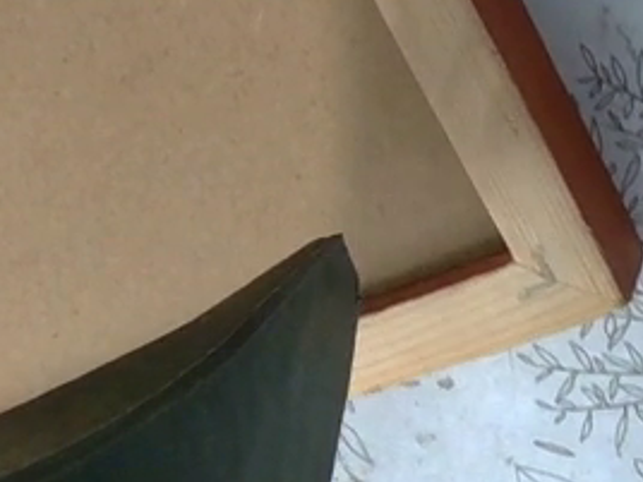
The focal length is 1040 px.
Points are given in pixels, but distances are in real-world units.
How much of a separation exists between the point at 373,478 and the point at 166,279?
60 mm

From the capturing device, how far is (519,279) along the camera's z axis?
0.17 metres

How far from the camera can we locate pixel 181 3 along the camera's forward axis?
179mm

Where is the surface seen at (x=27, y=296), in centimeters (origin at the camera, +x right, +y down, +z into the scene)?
(-5.6, 1.0, 22.6)

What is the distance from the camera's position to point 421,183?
6.88 inches

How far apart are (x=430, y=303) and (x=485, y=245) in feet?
0.04

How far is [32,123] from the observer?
20.5cm

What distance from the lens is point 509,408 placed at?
20.1 cm

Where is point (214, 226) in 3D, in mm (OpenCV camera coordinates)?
(-18, -3, 198)

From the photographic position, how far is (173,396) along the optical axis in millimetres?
94

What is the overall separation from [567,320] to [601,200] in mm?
20

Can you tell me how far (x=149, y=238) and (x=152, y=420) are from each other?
119 millimetres

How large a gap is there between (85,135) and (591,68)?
0.09m

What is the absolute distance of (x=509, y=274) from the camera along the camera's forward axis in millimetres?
165

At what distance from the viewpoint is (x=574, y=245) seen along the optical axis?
0.16 meters

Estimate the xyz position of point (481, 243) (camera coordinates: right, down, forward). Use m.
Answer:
(0.027, 0.000, 0.175)

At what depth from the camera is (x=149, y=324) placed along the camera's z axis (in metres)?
0.22

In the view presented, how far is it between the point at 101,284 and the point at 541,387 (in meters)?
0.09
